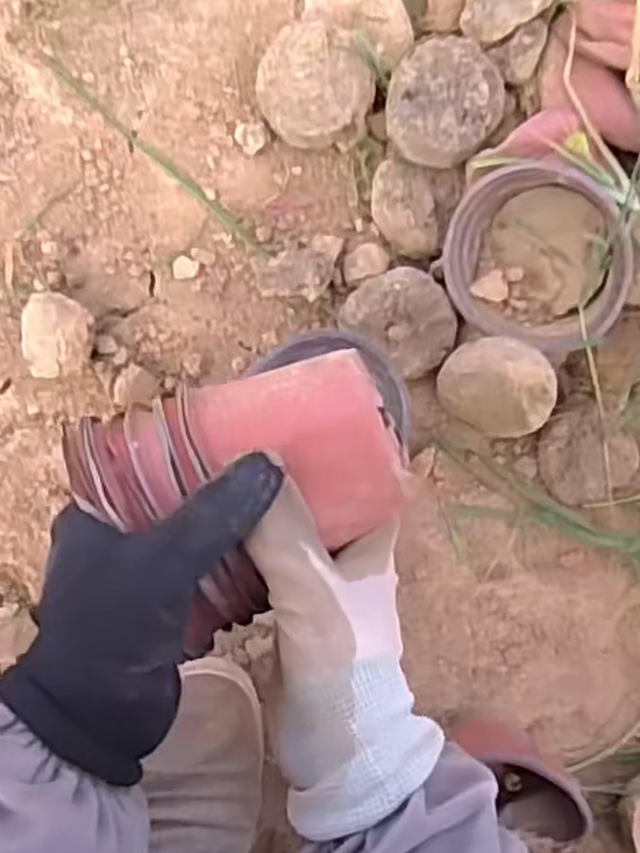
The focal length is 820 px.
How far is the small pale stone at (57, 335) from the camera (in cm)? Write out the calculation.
Edge pixels: (55, 292), (55, 380)
True size ≈ 5.4 cm
Size in pixels = 380 − 292 = 88 px
Depth = focal length × true size ÷ size in pixels = 820 × 5.4 ÷ 88 = 50.3 cm
